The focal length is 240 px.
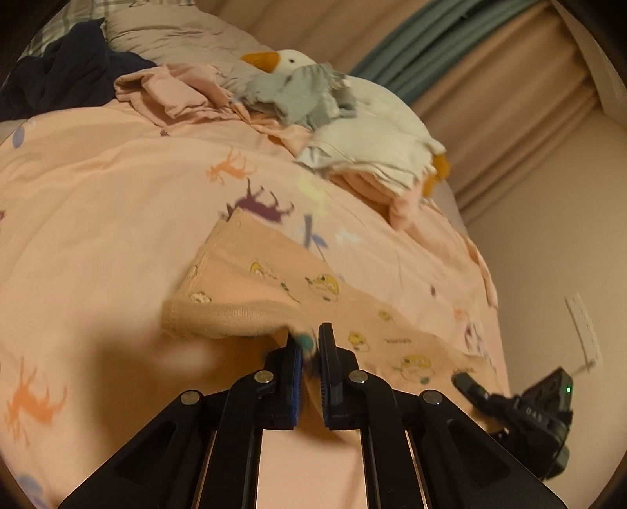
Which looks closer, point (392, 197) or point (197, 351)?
point (197, 351)

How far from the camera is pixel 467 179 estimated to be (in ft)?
4.103

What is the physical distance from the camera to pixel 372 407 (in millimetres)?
61

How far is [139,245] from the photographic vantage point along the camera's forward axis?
186 mm

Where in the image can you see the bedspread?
[98, 234]

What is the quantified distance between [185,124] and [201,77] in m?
0.107

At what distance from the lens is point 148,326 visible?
158 millimetres

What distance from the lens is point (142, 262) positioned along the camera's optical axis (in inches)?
7.13

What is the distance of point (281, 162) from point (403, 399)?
0.390 meters

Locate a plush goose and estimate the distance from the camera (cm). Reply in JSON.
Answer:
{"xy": [375, 116], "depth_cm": 50.5}

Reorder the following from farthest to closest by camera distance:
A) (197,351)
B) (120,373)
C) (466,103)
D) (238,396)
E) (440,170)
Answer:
(466,103), (440,170), (197,351), (120,373), (238,396)

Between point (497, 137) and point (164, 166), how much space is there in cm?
164.2

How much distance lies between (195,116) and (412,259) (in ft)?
1.745

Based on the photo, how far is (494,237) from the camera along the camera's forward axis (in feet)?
4.189

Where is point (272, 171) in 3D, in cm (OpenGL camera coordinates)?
(-6.6, 15.8, -37.0)

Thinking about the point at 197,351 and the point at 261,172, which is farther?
the point at 261,172

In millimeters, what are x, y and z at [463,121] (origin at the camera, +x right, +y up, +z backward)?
(845, 827, -982)

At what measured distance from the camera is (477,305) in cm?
67.3

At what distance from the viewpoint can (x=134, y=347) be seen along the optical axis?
142mm
